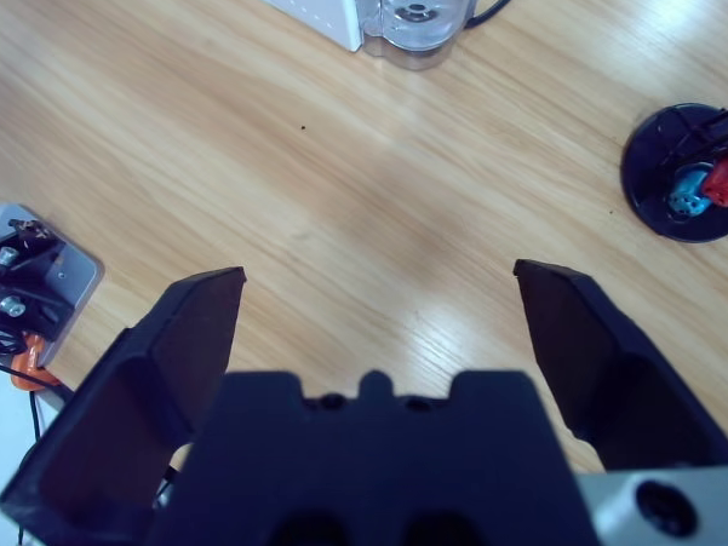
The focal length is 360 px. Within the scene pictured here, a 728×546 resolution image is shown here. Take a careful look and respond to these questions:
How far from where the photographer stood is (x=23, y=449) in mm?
325

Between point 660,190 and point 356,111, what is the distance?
0.816 feet

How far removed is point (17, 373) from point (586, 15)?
0.539 metres

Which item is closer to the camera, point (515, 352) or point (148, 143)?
point (515, 352)

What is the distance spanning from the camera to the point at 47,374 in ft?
1.047

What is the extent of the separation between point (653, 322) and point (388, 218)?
0.228 metres

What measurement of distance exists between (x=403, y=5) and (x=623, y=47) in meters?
0.191

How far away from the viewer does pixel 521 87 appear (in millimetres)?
295

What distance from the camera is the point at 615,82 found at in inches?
11.34

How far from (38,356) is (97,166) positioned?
174mm

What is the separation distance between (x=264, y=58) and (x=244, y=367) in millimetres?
264

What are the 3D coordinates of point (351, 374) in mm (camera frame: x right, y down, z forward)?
(-10, 85, 296)

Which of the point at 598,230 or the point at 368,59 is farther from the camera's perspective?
the point at 368,59

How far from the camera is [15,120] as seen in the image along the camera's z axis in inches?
13.21

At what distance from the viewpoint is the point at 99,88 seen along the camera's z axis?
328 millimetres

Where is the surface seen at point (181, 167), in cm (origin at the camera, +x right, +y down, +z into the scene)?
(-15.7, -9.1, 31.8)

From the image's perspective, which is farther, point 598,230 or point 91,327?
point 91,327

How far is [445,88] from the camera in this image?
30.1 cm

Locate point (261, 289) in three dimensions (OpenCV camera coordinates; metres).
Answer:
(-0.087, 0.015, 0.307)

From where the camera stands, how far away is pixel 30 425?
0.325m

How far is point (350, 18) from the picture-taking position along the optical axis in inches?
10.60
